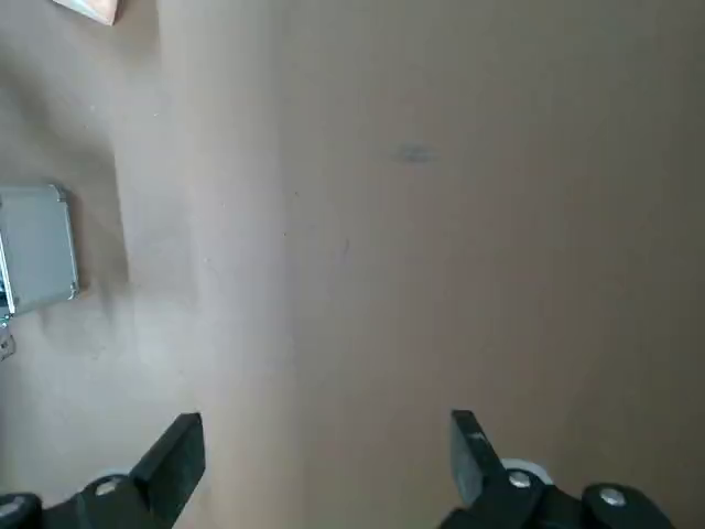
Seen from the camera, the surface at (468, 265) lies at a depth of 57 cm.
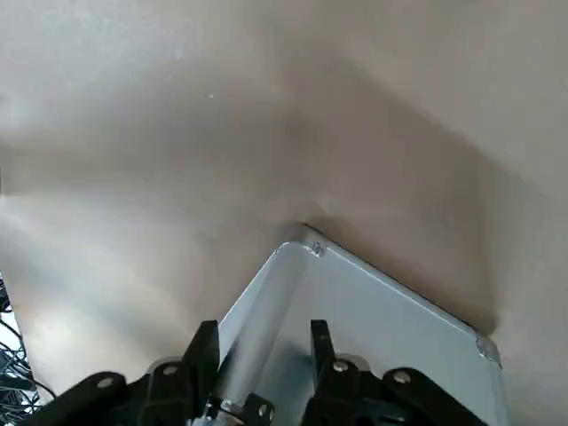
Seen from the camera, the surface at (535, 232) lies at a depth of 18 cm.
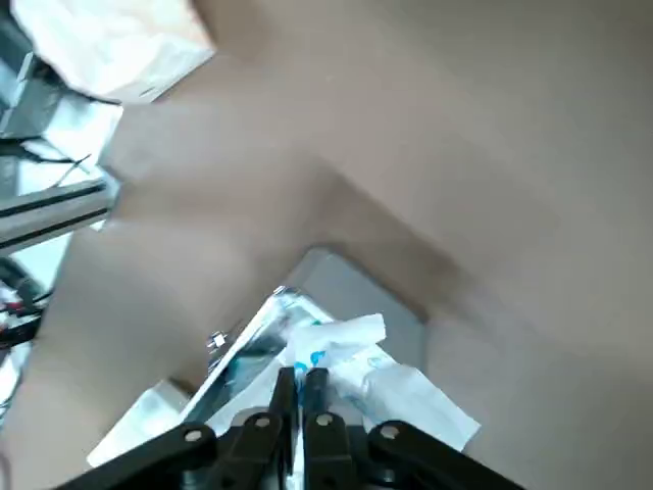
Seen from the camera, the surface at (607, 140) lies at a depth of 34 cm.
